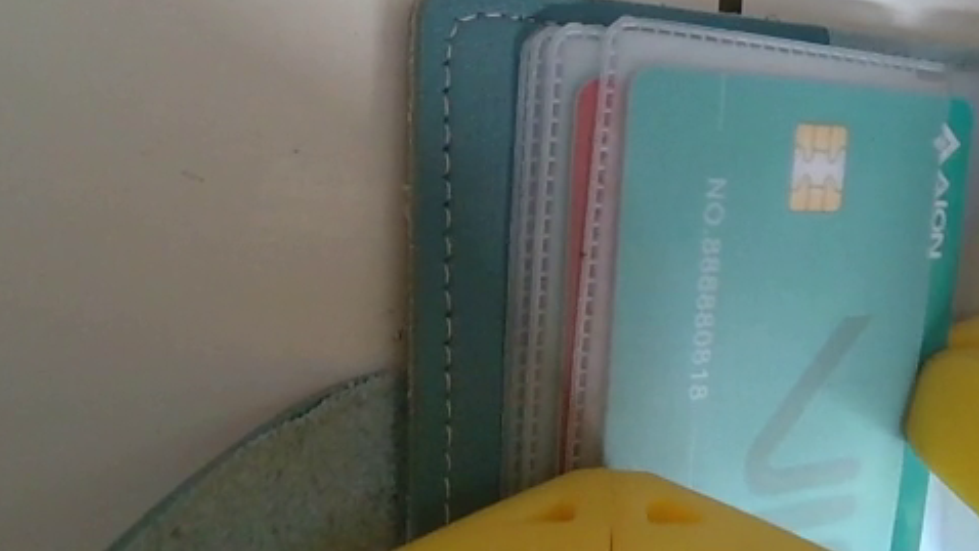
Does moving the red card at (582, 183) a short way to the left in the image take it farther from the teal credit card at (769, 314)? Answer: yes
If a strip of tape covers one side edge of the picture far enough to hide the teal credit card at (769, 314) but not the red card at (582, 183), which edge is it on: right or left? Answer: right
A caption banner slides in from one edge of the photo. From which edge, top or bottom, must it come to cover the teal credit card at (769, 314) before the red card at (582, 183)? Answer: bottom
